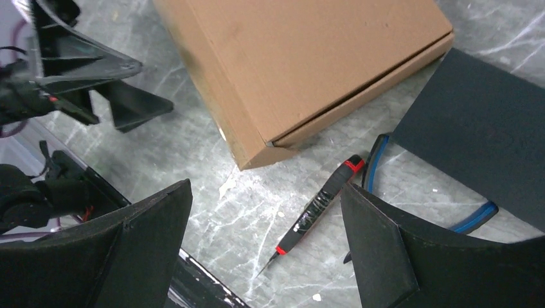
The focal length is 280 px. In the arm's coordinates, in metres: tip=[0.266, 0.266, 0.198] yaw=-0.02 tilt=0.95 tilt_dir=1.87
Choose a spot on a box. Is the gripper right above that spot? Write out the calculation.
Box: at (290, 61)
Where the gripper would land: (330, 172)
Offset right in the picture: about -0.029 m
Offset up in the picture: about 0.105 m
Picture right, in the arm's axes = (cos(yaw), sin(yaw)) = (cos(-0.02), sin(-0.02)) = (1.000, -0.020)
Picture up, in the arm's axes = (-sin(yaw), cos(yaw)) = (0.020, 1.000)
Move = offset right * picture right + offset up * picture up = -0.029 * (1.000, -0.020) + 0.105 * (0.020, 1.000) = (-0.027, 0.106) m
New position = tip + move = (0.266, 0.266) + (-0.027, 0.106) = (0.239, 0.372) m
Length of the move = sqrt((-0.027)^2 + 0.106^2) = 0.109 m
Lined up (within 0.02 m)? 0.109 >= 0.02, so no
